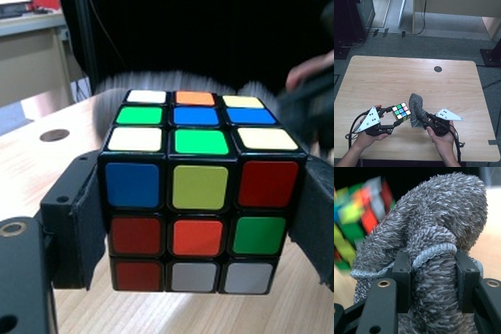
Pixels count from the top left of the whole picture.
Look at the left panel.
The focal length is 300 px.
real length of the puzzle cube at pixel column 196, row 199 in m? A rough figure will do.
0.09 m.
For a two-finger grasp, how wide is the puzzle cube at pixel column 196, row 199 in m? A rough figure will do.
0.06 m.
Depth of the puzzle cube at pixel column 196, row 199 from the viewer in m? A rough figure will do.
0.09 m.
